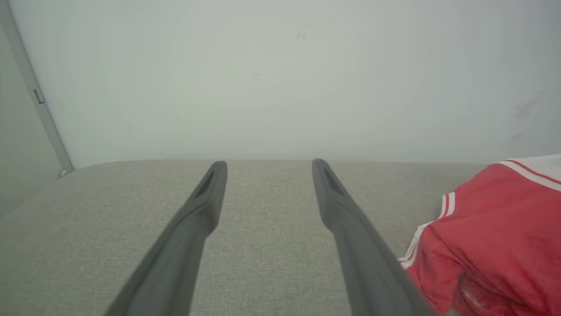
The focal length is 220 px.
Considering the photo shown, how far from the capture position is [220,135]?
0.601 m

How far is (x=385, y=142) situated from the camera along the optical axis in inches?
25.15

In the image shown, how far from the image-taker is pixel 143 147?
606 millimetres

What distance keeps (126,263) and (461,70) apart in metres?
0.817

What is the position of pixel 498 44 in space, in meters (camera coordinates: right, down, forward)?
(0.590, -0.289, 0.538)

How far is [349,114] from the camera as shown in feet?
1.949

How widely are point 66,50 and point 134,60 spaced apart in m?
0.162

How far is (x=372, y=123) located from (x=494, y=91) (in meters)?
0.373

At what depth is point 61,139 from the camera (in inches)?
23.05

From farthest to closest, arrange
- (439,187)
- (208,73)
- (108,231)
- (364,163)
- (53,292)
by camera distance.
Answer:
(208,73), (364,163), (439,187), (108,231), (53,292)

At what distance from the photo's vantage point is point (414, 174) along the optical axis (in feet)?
1.382

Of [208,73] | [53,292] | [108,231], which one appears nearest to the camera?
[53,292]

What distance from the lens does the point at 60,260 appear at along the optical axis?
22.5 cm

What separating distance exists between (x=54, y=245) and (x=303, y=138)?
529mm

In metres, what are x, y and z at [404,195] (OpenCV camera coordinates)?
(0.208, 0.073, 0.352)

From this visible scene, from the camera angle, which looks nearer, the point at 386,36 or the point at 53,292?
the point at 53,292

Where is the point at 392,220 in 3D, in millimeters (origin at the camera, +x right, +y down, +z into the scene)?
(160, 96, 297)

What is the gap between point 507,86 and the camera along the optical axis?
58.8 centimetres

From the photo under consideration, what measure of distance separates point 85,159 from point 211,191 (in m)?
0.764

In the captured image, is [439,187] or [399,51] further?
[399,51]

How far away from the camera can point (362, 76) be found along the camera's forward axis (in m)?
0.553

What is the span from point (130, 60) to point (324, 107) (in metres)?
0.496

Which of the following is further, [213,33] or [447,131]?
[447,131]
